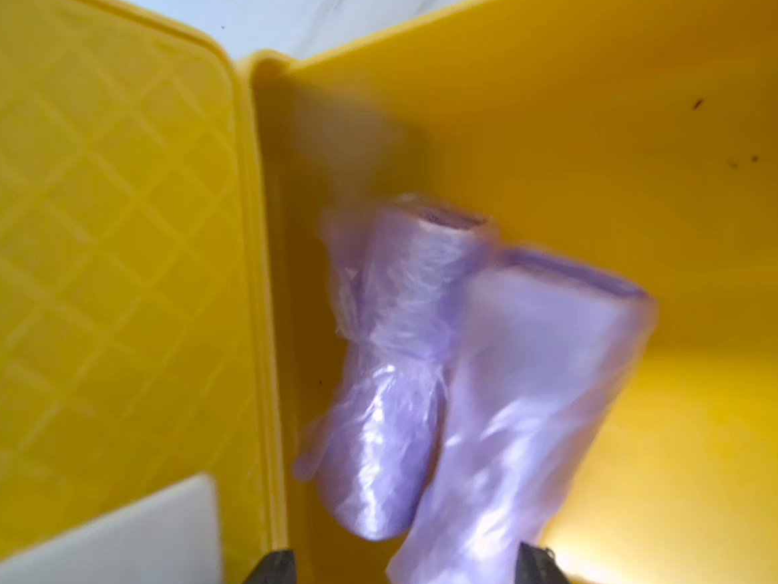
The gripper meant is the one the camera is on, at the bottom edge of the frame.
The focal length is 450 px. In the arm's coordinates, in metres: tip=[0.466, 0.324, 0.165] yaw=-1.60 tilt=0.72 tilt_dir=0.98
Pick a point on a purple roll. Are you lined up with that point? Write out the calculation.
Purple roll: pixel (505, 498)
Spot straight below the gripper: (470, 518)
Error right in the image ≈ 0.009 m
Error up in the image ≈ 0.007 m
Image right, in the arm's axes = (cos(yaw), sin(yaw)) = (cos(-1.60), sin(-1.60)) = (-0.029, -1.000)
Image up, in the arm's axes = (-sin(yaw), cos(yaw)) = (1.000, -0.029)
Move = error right × image right + error up × image up = 0.009 × (-0.029, -1.000) + 0.007 × (1.000, -0.029) = (0.007, -0.009) m
New position = tip + move = (0.466, 0.324) + (0.007, -0.009) = (0.473, 0.315) m
Distance to move = √(0.007² + (-0.009)²) = 0.011 m
Lined up (within 0.02 m)? 0.011 < 0.02, so yes
